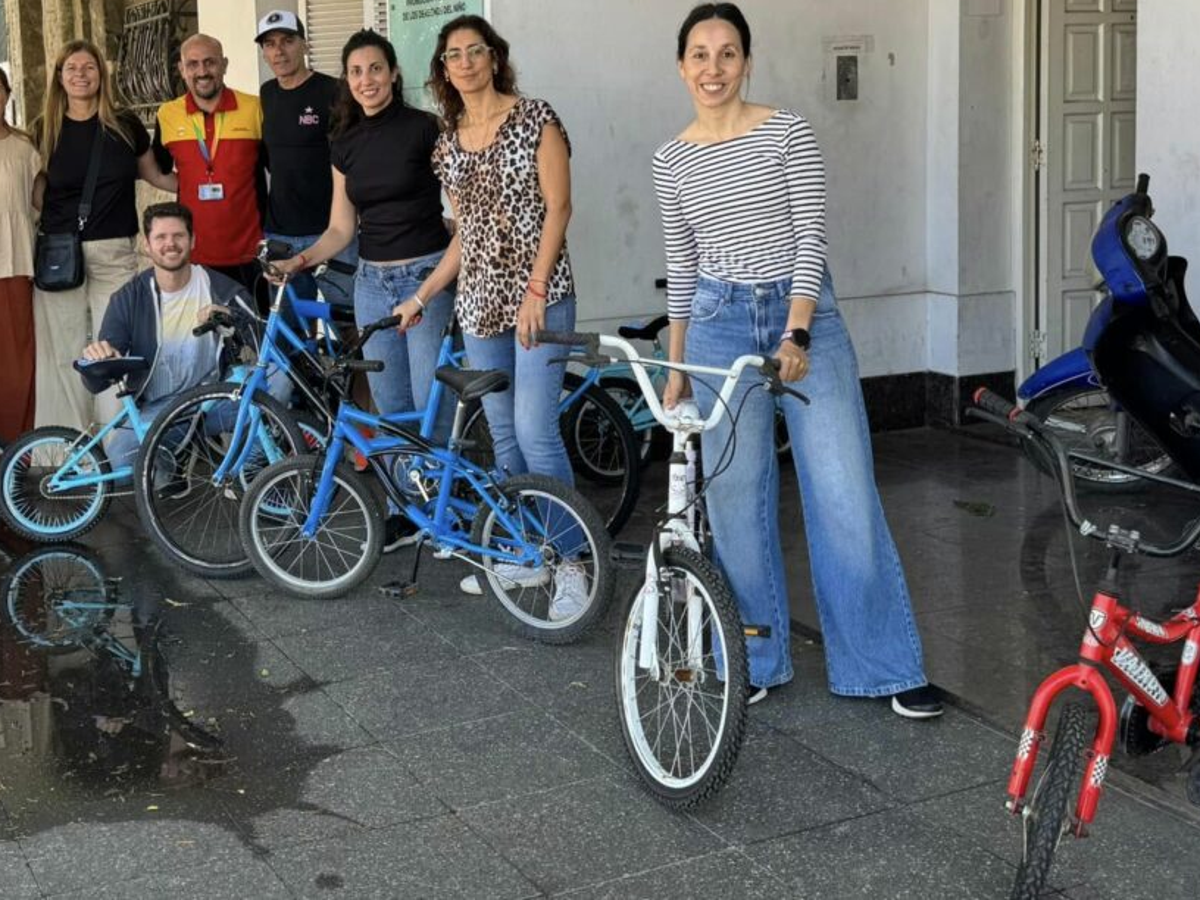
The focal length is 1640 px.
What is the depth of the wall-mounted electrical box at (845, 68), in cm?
768.0
